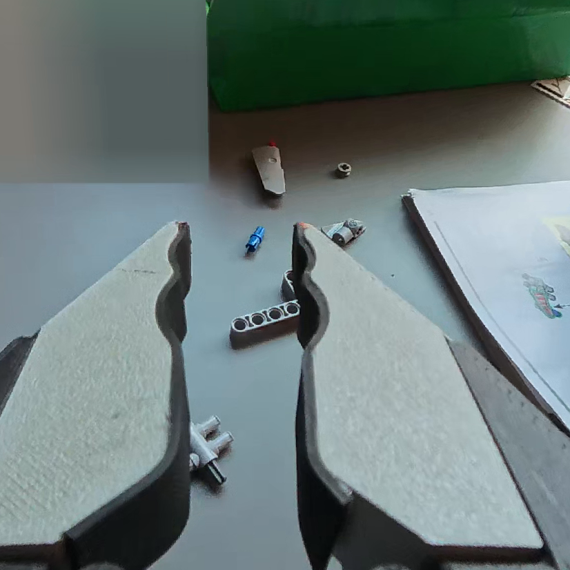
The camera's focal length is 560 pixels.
**Question:** Estimate the distance between the camera and point column 469, row 144.
**Answer:** 34.4 cm

**Question:** Estimate the distance between the camera and point column 442, row 405.
**Answer:** 8.4 cm

**Question:** Estimate the distance between the camera and point column 41, row 426.
**Answer:** 7.5 cm

**Question:** Estimate the distance between the camera and point column 232, row 2.
**Answer:** 26.8 cm

**Question:** Estimate the distance between the camera and point column 493, row 448.
**Answer:** 7.8 cm

